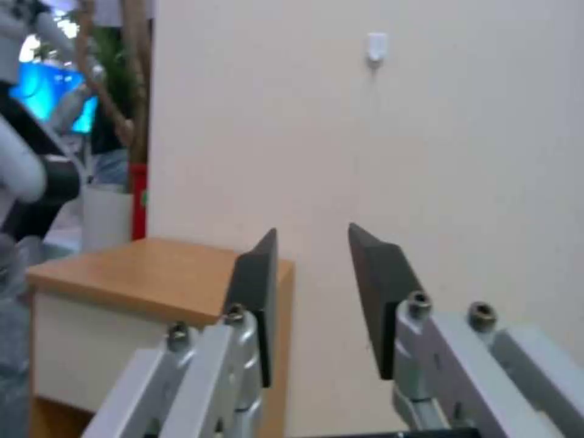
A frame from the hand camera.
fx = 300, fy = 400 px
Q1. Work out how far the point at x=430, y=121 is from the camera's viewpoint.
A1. It's roughly 64.7cm from the lens.

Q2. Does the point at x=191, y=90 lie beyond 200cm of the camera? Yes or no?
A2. No.

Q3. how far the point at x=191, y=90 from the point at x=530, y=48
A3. Straight line: 75.7cm.

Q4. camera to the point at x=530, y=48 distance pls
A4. It's roughly 59.5cm from the lens.

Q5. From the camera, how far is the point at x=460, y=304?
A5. About 66.7cm.

